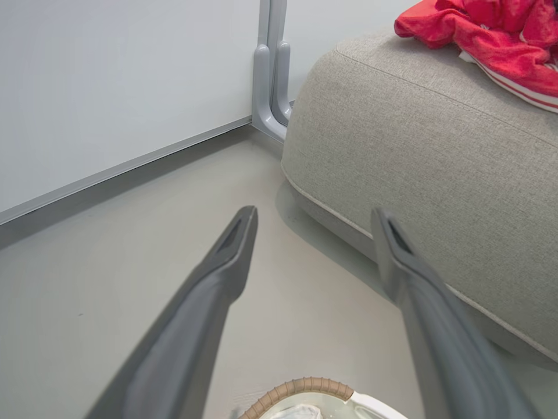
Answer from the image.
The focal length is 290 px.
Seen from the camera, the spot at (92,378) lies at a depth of 0.36 meters.
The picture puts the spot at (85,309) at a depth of 0.42 meters.
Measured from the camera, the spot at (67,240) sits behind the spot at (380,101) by 0.16 meters.
